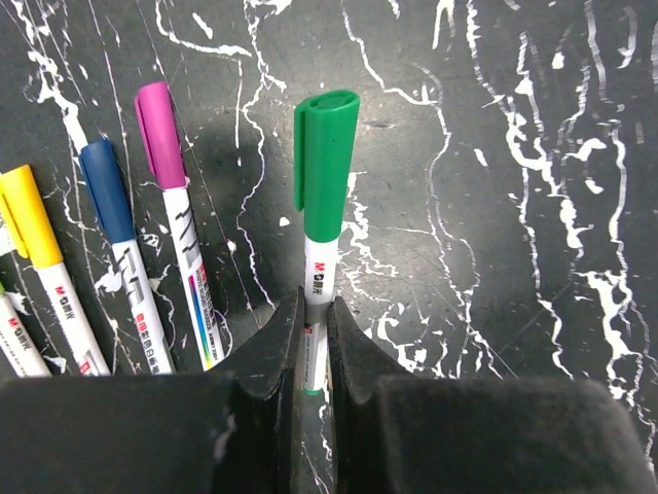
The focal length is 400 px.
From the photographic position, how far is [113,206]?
0.166 metres

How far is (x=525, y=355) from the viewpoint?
0.752 ft

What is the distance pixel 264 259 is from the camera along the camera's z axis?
7.54 inches

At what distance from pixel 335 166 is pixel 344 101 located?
1.5cm

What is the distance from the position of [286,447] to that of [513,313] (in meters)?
0.188

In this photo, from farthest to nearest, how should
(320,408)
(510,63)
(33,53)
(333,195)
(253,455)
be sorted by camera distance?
(320,408) → (510,63) → (33,53) → (333,195) → (253,455)

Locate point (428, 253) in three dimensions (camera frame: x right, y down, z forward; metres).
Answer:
(0.054, 0.002, 0.205)

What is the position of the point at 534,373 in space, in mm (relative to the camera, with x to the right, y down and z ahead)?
(124, 72, 233)

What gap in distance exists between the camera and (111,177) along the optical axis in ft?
0.539

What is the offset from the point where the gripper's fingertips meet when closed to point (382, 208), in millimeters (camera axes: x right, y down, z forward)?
(31, -39, 47)

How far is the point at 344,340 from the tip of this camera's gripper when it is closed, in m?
0.054

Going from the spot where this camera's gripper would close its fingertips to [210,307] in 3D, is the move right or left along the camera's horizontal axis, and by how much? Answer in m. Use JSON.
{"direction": "left", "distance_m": 0.049}

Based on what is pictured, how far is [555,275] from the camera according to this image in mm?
221

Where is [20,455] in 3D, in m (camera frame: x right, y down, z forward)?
(-0.023, 0.016, 0.030)

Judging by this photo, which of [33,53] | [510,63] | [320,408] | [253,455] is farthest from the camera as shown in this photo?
[320,408]

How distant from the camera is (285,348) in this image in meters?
0.092

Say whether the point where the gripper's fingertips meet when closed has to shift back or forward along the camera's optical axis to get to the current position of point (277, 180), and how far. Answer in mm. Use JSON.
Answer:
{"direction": "forward", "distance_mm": 35}

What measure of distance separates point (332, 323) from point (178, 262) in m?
0.093

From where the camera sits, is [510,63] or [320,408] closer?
[510,63]

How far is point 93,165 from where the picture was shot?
16.1cm

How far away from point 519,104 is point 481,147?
0.092 feet

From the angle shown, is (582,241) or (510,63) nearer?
(510,63)

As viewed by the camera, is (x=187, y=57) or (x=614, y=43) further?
(x=614, y=43)

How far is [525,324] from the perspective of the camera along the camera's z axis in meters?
0.224

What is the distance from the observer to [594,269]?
225mm

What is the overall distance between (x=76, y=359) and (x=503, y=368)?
21.9cm

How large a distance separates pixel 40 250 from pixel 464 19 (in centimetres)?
21.1
